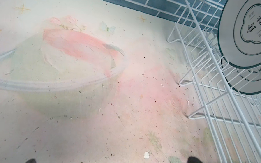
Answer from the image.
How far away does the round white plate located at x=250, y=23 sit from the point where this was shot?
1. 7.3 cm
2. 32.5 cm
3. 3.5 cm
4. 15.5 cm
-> 2. 32.5 cm
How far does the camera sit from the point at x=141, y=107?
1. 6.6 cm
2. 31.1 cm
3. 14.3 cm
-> 2. 31.1 cm
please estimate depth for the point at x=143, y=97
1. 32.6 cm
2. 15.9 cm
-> 1. 32.6 cm
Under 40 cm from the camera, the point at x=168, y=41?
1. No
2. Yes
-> 1. No
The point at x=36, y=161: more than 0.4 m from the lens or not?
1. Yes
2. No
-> 2. No
